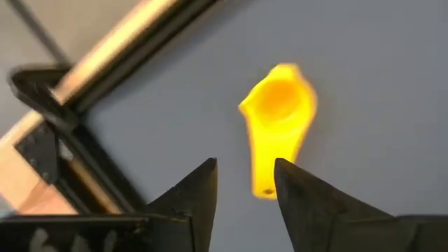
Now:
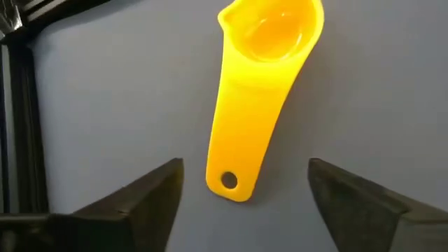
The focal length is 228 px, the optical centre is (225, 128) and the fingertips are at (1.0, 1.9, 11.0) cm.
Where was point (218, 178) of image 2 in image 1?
[262, 191]
